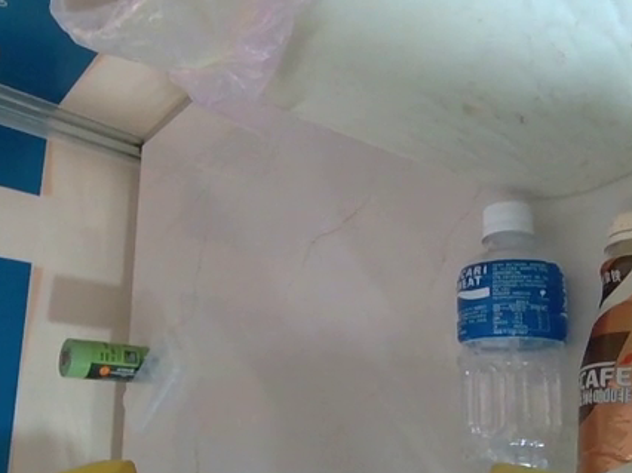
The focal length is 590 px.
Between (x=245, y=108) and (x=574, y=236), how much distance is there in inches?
9.29

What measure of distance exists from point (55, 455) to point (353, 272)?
1.805 ft

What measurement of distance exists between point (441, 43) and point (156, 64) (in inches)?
4.42

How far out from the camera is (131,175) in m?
1.006

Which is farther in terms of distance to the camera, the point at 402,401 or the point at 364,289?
the point at 364,289

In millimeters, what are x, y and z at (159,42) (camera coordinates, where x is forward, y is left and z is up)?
(213, 56, 69)

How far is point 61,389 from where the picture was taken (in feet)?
2.682

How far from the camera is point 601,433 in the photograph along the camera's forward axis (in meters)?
0.279

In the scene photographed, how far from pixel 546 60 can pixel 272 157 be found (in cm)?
43.4

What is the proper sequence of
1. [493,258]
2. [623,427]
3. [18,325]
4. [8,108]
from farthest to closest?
[8,108]
[18,325]
[493,258]
[623,427]

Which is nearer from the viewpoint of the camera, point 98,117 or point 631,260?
point 631,260

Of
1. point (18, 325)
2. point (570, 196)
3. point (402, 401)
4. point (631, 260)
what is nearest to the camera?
point (631, 260)

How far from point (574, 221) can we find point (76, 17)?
1.011 feet

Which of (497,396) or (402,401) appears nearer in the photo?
(497,396)

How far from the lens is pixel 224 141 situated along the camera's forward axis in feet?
2.471

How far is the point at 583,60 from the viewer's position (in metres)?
0.260

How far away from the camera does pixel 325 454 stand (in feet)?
1.612

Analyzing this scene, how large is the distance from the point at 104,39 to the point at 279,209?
41.2cm

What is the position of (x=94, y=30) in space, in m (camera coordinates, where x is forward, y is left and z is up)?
(0.227, 0.085, 0.079)

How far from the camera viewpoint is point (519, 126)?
11.43 inches

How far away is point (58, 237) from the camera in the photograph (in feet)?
2.902

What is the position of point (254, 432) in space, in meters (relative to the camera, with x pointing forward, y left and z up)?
(0.570, 0.062, -0.196)

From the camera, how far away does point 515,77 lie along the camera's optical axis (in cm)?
25.6
